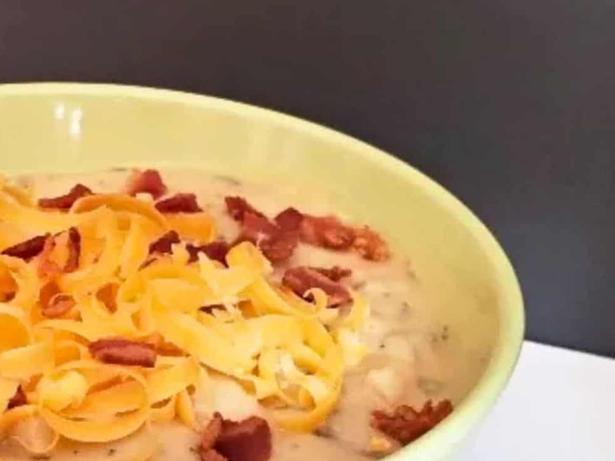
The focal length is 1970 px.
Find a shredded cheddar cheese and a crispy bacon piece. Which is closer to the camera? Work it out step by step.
Shredded cheddar cheese: at (108, 304), depth ≈ 34.9 cm
Crispy bacon piece: at (339, 235), depth ≈ 39.0 cm
Depths: 34.9 < 39.0
Closer: shredded cheddar cheese
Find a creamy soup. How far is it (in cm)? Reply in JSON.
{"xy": [52, 402], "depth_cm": 32.5}
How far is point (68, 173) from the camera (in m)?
0.424
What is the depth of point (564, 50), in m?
0.405
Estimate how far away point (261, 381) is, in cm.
33.8
